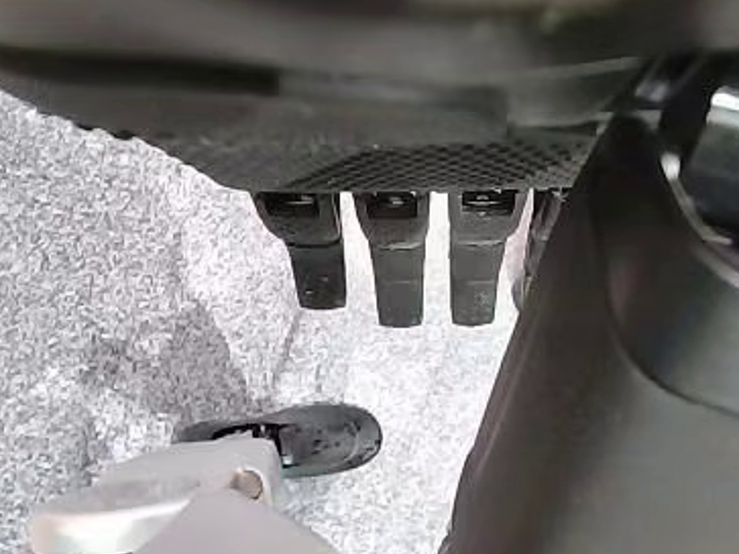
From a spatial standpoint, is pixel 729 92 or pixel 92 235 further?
pixel 92 235

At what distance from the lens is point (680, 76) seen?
5.2 centimetres

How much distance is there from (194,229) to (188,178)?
0.156 feet

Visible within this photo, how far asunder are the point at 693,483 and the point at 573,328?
2.0cm

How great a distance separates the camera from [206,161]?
0.085 m

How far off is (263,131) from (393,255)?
96 mm

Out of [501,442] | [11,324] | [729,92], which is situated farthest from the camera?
[11,324]

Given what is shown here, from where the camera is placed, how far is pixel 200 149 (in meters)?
0.078

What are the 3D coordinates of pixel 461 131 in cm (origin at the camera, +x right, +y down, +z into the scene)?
(1.0, -1.6, 6.9)

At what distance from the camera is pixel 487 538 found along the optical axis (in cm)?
7.4

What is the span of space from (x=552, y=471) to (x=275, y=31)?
49mm

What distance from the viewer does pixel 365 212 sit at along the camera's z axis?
0.484ft

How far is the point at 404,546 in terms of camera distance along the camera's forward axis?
1.809ft

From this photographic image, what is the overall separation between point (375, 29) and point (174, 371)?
21.48 inches

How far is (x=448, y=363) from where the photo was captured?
1.965 feet

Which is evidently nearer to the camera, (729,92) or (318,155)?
(729,92)

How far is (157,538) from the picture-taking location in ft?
0.642

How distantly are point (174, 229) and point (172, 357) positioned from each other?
116 mm

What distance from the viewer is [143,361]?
557 mm

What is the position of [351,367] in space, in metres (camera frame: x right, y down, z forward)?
(-0.017, 0.087, 0.583)

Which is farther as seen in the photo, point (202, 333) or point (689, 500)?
point (202, 333)

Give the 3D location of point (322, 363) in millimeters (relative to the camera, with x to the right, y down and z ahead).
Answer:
(-44, 82, 580)

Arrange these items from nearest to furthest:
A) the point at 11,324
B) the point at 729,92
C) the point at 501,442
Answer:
the point at 729,92 → the point at 501,442 → the point at 11,324
